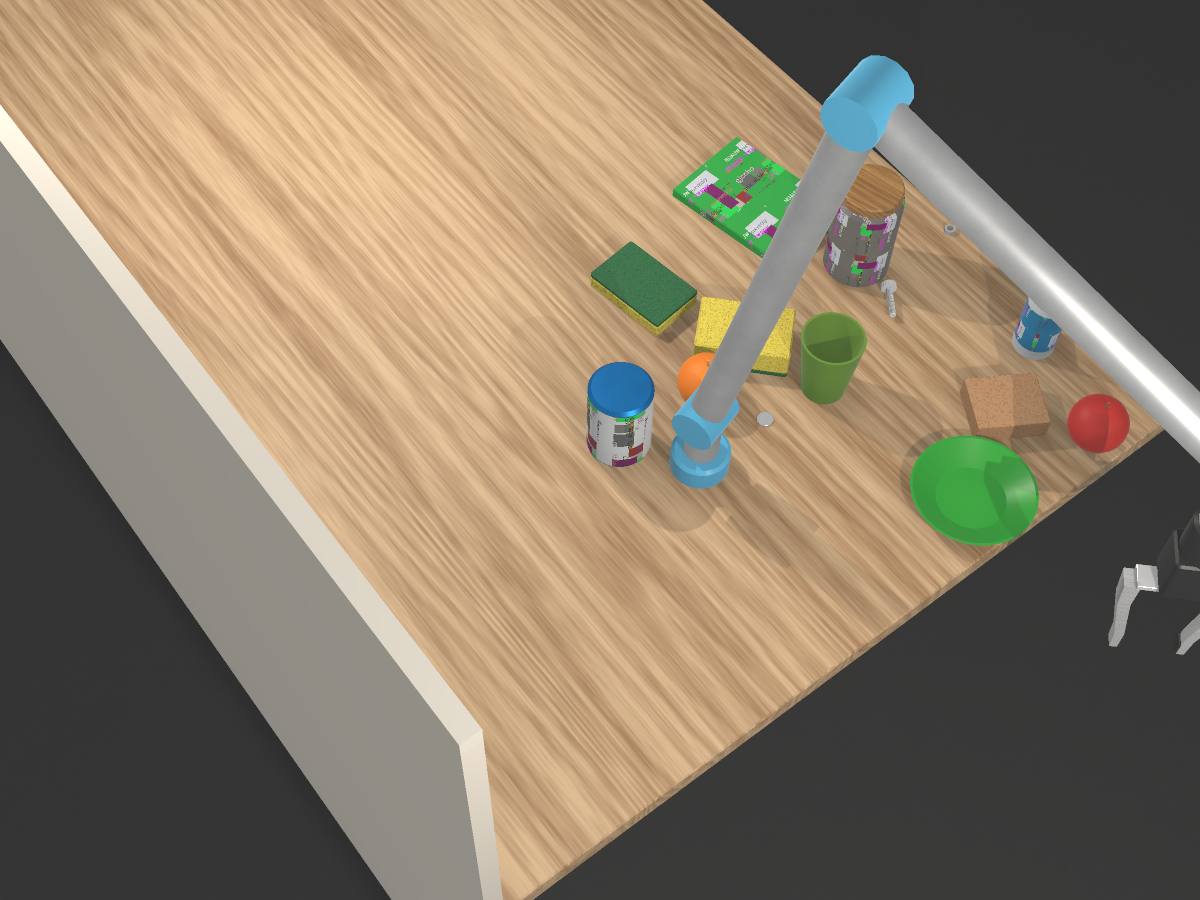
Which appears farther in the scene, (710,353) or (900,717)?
(900,717)

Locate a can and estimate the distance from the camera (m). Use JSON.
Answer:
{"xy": [620, 413], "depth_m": 1.727}

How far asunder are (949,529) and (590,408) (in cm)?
41.9

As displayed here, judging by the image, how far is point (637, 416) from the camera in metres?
1.735

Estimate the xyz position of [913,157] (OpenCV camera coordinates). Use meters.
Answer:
(0.243, -0.227, 1.238)

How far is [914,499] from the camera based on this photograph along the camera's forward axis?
177.7cm

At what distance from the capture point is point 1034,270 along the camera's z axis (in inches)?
49.11

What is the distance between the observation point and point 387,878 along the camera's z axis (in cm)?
205.6

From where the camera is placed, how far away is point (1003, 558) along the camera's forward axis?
2462 millimetres

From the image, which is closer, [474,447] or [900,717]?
[474,447]

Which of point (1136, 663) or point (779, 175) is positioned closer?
point (779, 175)

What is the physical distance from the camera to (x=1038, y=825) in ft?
7.330

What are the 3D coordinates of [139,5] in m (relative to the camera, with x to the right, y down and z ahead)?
(-0.638, -0.616, 2.211)

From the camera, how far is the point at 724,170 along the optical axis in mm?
2047

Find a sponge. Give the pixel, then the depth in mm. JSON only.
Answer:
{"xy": [643, 288], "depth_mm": 1927}

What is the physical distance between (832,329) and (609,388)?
11.22 inches

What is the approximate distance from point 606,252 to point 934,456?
48.3 cm

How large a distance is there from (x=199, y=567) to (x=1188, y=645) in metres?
1.134

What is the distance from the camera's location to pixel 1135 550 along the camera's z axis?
2.473 meters
